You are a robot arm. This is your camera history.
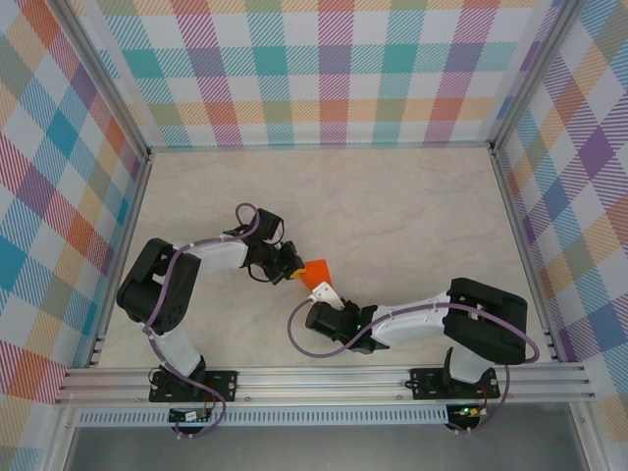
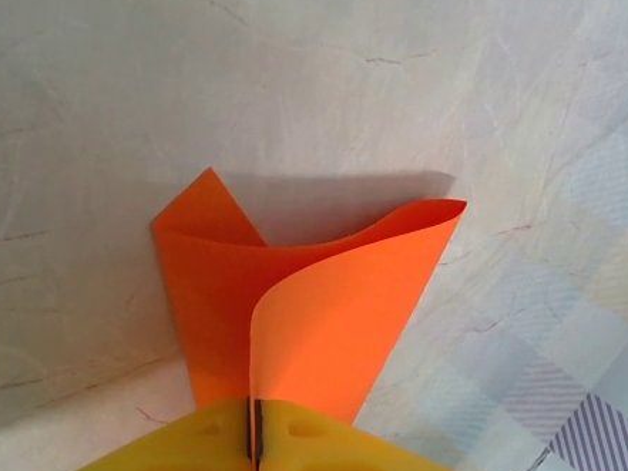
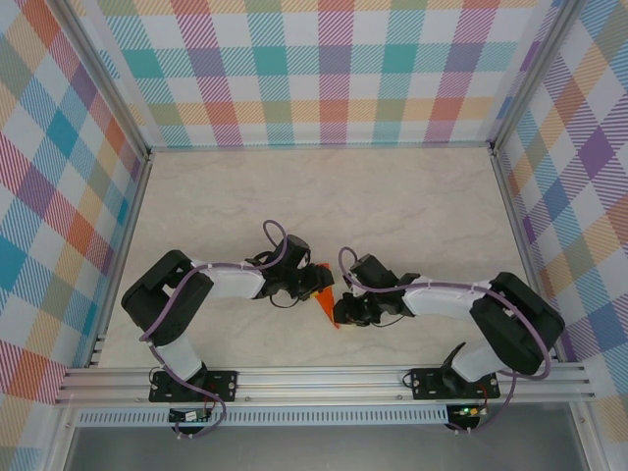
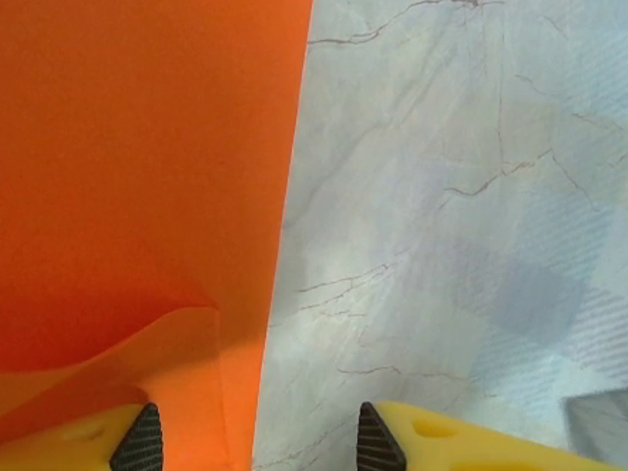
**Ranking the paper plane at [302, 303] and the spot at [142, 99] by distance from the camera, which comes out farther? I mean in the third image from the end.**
The paper plane at [302, 303].

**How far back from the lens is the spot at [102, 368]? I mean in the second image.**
Around 88 millimeters.

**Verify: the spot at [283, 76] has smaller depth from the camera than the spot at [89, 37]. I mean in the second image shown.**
No.

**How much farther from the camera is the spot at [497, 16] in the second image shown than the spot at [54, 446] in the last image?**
39 millimeters.

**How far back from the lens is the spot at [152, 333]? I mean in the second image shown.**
Around 92 millimeters.

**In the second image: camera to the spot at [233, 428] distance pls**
Around 78 millimeters.

